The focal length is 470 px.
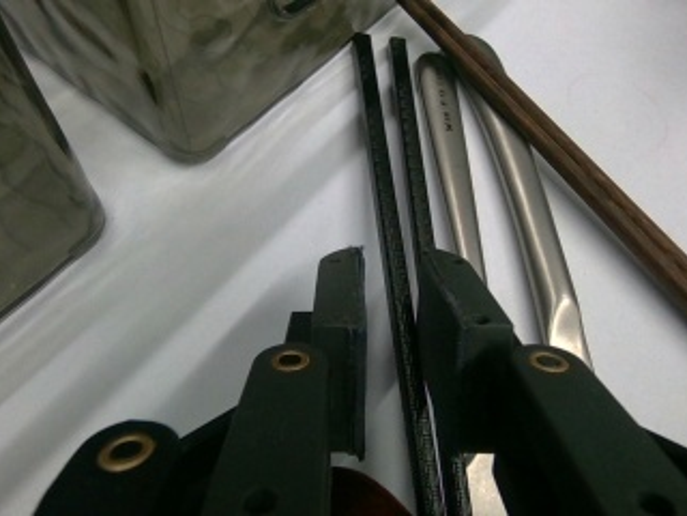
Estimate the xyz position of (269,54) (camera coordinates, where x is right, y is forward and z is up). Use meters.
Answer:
(-0.021, 0.130, 0.057)

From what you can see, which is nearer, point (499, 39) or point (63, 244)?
point (63, 244)

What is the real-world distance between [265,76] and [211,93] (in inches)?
0.80

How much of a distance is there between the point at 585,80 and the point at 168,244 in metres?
0.164

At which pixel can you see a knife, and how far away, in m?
[527, 216], 0.141 m

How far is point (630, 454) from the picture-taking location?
51mm

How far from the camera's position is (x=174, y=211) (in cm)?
13.2

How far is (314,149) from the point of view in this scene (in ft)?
0.486

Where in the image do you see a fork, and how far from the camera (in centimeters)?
[447,140], 15.0 centimeters

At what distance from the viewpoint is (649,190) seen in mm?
158

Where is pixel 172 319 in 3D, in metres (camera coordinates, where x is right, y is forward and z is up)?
(-0.043, 0.119, -0.016)

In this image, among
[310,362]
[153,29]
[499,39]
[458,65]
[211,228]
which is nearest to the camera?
[310,362]

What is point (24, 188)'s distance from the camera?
0.092m

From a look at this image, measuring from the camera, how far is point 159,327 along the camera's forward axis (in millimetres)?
118

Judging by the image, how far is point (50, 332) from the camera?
11.4 cm

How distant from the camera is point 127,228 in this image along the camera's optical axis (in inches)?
5.03

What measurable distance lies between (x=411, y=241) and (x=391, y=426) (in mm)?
50

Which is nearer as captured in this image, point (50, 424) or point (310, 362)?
point (310, 362)

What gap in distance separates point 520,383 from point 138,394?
0.287 feet
